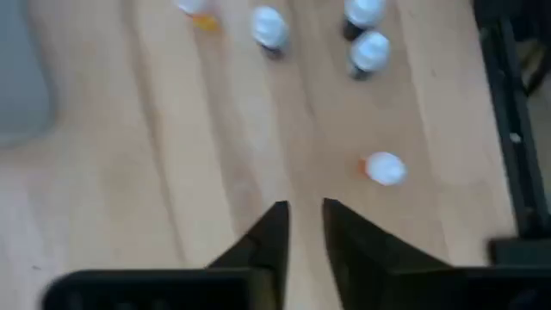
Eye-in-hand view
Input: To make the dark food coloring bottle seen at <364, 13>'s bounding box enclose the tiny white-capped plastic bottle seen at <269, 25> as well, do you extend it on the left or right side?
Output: left
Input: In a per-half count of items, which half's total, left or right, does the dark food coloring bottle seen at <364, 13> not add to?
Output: left
